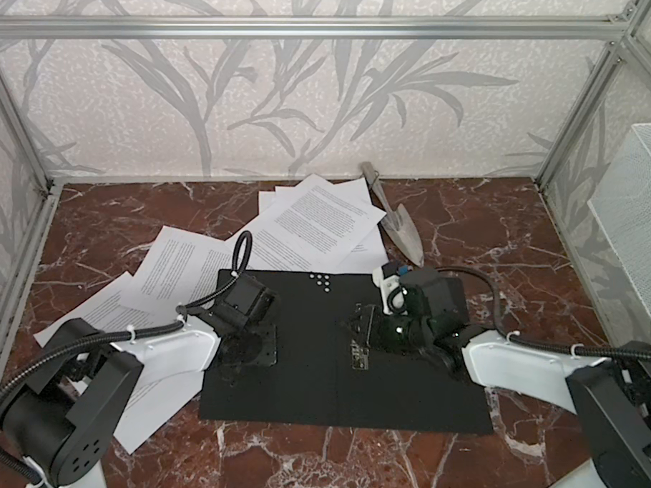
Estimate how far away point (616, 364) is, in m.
0.52
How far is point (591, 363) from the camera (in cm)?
51.1
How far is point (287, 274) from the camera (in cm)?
106.7
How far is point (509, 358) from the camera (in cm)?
60.2
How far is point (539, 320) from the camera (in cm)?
100.9
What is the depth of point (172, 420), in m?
0.89
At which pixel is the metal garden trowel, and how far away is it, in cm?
(396, 218), 116.1 cm
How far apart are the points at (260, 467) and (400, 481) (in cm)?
22.0
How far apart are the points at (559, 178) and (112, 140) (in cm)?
103.9
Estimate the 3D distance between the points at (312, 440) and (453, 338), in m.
0.31
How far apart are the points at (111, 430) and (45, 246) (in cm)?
71.3
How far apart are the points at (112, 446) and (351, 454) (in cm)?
38.8
